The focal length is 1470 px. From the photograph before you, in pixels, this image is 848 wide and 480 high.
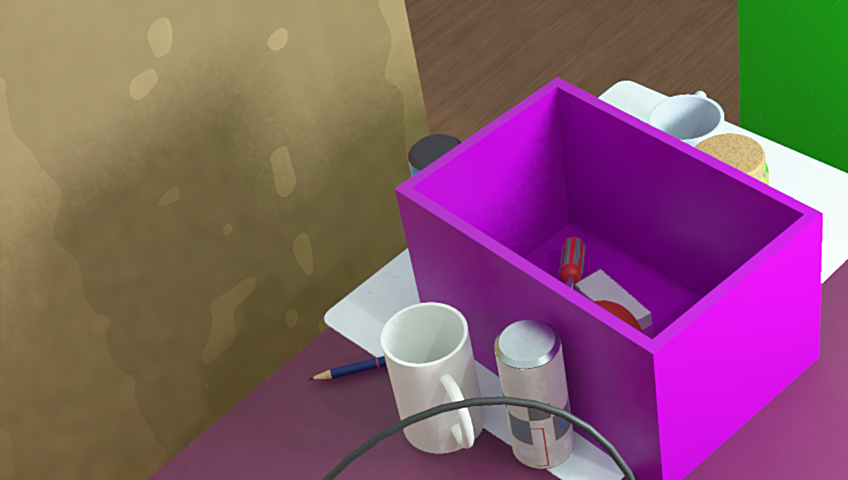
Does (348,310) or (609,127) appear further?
(348,310)

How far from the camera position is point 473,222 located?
1.353m

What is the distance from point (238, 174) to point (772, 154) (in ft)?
2.052

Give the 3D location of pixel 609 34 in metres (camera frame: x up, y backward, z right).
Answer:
(0.425, -3.039, 0.384)

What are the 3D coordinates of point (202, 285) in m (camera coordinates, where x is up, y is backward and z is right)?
(-0.055, -1.769, -0.267)

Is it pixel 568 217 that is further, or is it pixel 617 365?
pixel 568 217

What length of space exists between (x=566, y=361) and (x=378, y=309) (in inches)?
10.46

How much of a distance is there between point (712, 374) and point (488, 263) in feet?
0.664

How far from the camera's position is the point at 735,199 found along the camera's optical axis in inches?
48.53

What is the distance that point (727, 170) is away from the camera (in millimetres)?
1226

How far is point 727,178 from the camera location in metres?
1.225

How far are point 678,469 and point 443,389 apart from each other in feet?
0.664

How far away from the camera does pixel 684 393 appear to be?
114.8 centimetres

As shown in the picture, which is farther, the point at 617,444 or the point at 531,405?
the point at 617,444

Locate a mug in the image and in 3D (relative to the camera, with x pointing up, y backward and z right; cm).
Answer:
(436,379), at (-11.5, -120.8, 1.0)

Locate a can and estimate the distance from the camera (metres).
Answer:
(538,380), 1.163 metres

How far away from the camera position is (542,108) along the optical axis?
1.347m

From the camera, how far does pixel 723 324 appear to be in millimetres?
1141

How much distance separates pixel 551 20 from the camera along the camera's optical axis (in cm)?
310.8
